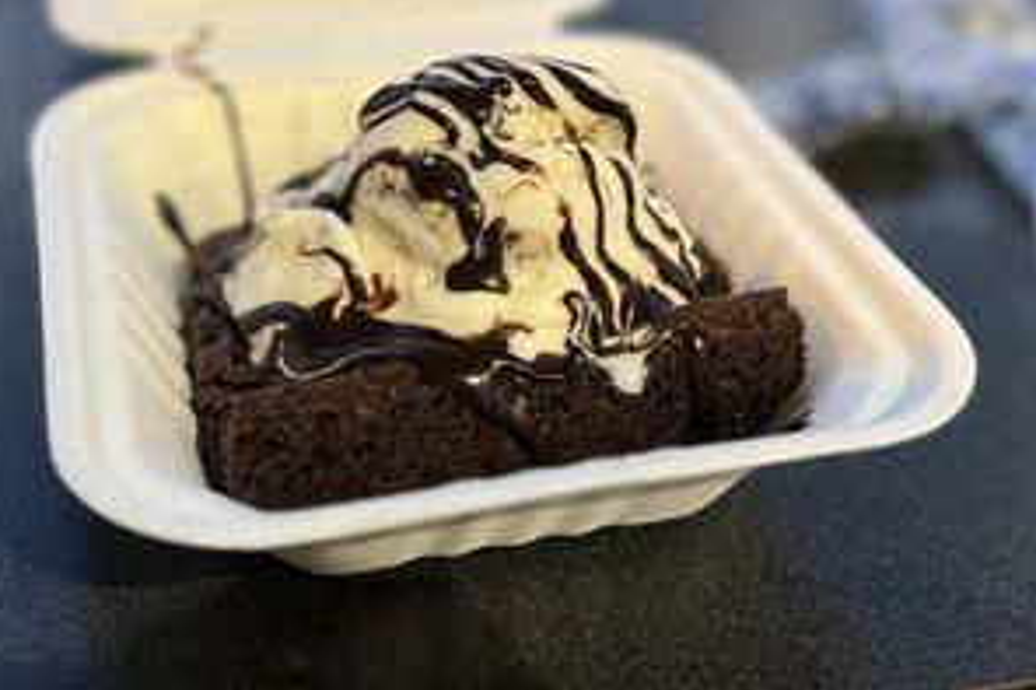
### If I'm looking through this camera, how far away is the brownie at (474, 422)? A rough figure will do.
37 cm.

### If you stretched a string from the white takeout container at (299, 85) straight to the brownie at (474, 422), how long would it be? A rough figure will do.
11 cm.

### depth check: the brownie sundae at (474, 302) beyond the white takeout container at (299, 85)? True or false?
False.

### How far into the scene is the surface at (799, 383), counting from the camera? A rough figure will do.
39 cm.

